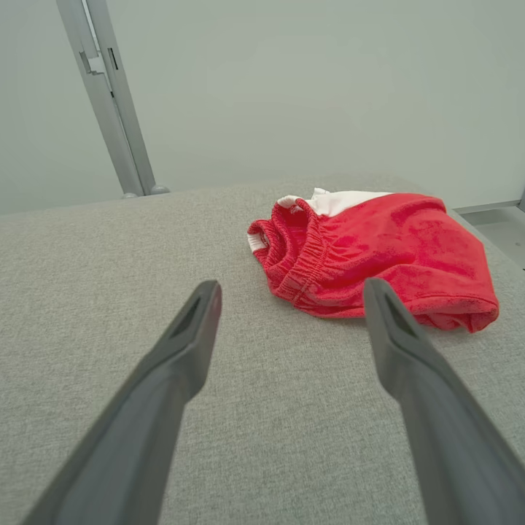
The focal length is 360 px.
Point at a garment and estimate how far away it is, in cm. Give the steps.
Pixel: (342, 238)
Edges: (249, 243), (487, 267)
Apparent span = sqrt((487 - 249)^2 + (267 - 243)^2) = 239 px
Physical span: about 18.4 cm
Distance = focal length * physical span / apparent span = 360 * 18.4 / 239 = 27.7 cm
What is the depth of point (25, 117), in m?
0.616
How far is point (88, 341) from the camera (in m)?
0.243
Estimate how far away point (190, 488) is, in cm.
17.6
